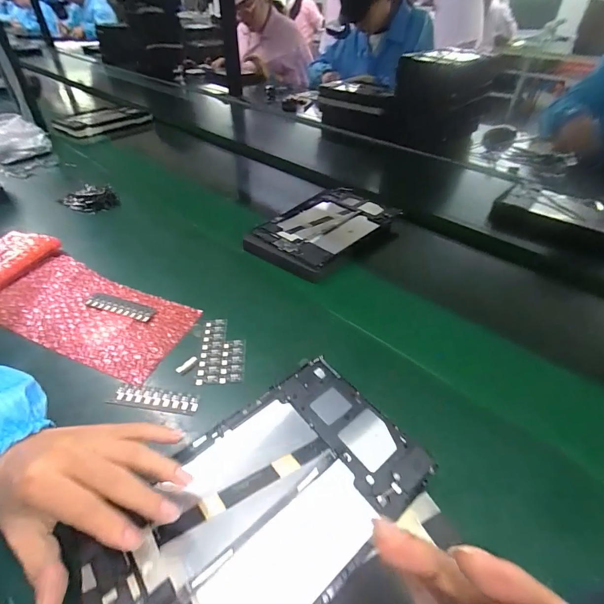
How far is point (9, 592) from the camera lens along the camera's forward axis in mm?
237

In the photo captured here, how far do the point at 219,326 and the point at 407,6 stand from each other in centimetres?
143.1

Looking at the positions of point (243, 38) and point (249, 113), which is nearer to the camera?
point (249, 113)

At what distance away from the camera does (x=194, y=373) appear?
0.375m

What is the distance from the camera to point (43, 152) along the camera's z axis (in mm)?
858

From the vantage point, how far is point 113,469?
0.770 ft

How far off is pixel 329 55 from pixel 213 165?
874 millimetres

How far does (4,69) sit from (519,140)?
1.345 meters

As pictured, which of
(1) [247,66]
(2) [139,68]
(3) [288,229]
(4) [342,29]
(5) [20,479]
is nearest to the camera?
(5) [20,479]

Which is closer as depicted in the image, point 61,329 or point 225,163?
point 61,329

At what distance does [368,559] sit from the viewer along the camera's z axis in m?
0.238

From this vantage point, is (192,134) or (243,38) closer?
(192,134)

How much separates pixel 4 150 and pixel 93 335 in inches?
28.12

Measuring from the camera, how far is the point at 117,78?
5.447 ft

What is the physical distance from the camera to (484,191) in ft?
2.658

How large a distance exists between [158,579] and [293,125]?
4.191 feet

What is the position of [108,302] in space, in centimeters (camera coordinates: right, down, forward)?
(-25.4, 0.1, 44.7)

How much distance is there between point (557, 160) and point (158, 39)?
1967mm

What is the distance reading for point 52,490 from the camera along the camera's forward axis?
8.42 inches

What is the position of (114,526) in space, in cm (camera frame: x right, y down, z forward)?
(-12.0, 14.4, 21.8)

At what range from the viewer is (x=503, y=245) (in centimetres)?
59.9

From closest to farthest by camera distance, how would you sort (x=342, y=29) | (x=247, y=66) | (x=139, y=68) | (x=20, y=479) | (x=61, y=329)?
(x=20, y=479) → (x=61, y=329) → (x=342, y=29) → (x=247, y=66) → (x=139, y=68)

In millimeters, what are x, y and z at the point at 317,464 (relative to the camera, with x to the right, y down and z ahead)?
(12, 134, 280)
